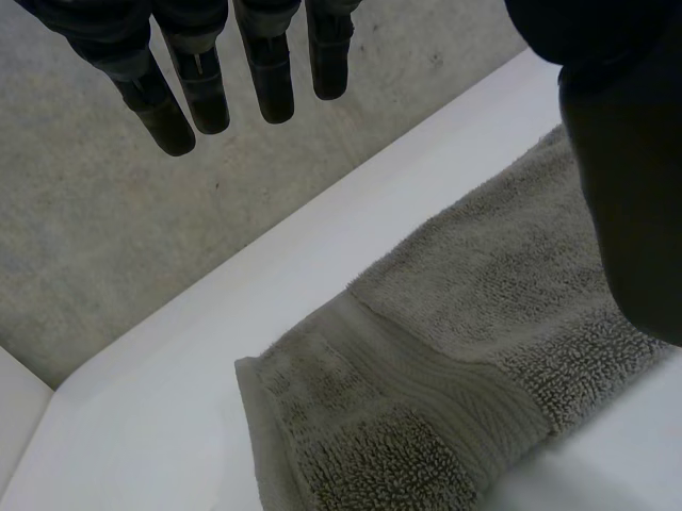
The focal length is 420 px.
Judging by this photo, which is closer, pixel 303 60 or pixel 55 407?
pixel 55 407

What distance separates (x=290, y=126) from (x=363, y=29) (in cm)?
19.2

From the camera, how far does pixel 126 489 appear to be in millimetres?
300

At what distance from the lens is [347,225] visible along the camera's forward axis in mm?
484

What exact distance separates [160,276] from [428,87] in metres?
0.533

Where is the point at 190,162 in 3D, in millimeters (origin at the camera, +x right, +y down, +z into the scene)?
(-218, -139, 598)

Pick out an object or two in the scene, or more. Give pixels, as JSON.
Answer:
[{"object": "woven band", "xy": [449, 373]}]

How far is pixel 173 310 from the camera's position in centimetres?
58.3

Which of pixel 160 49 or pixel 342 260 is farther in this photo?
pixel 160 49

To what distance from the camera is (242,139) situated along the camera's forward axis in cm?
61.7

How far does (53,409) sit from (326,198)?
45.3 centimetres

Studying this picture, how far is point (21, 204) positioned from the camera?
21.06 inches

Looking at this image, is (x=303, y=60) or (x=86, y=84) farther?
(x=303, y=60)

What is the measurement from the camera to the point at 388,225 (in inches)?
16.63

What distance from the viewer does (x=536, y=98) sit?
1.655 ft

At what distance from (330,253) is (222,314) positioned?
14.1 cm

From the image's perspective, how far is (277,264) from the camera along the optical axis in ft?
1.647

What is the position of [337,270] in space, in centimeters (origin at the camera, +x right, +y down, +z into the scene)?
(-0.5, 1.1, 39.9)
